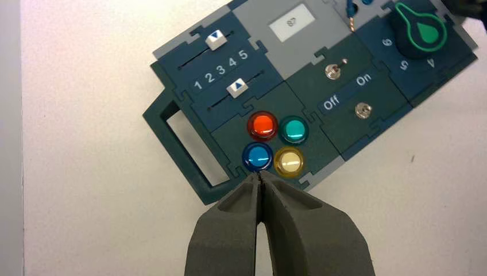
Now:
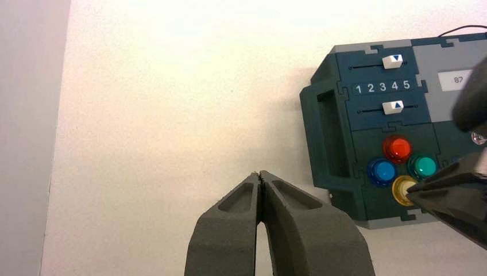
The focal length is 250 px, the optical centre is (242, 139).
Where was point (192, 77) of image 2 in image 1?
hidden
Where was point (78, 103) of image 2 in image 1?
[44, 89]
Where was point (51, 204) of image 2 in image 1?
[27, 198]
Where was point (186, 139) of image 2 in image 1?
hidden
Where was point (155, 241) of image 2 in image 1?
[139, 228]
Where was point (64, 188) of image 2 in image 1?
[39, 181]
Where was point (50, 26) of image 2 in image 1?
out of view
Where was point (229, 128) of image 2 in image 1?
hidden
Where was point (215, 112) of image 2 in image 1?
hidden
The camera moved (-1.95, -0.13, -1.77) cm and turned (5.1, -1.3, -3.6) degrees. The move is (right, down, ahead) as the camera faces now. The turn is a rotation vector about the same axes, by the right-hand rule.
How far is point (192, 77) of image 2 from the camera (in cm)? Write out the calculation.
Same point in image 1: hidden, so can't triangulate
Estimated depth ≈ 39.8 cm
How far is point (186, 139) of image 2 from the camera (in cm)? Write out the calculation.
Same point in image 1: hidden, so can't triangulate
Estimated depth ≈ 37.9 cm
